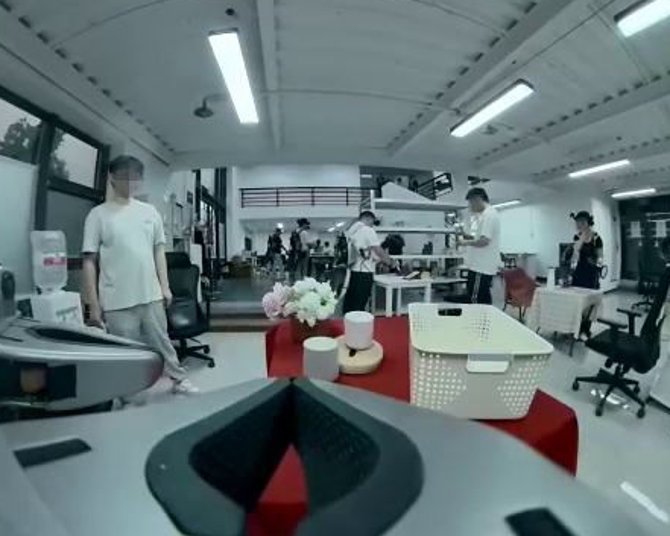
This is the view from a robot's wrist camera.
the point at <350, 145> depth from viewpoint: 3.65 metres
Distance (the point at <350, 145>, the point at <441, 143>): 1.51 metres
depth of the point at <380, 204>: 3.39 metres
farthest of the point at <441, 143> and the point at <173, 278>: the point at <441, 143>
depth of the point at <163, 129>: 2.38 metres
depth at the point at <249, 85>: 1.54 metres
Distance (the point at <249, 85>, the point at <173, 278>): 1.99 metres
